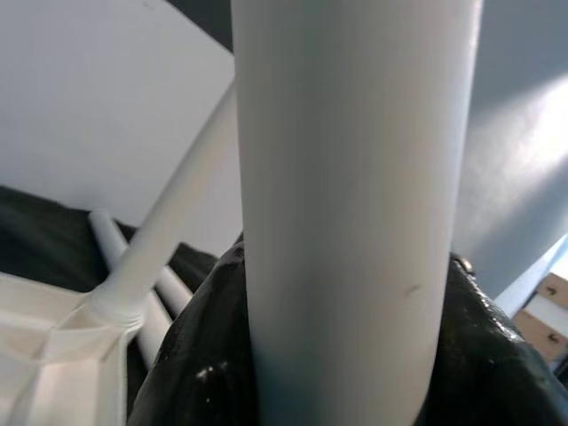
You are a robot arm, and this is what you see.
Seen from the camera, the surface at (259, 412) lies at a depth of 2.4 inches.
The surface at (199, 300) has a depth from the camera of 2.7 inches.
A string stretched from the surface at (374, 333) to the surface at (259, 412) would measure 1.0 inches.
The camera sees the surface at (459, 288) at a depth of 2.6 inches.
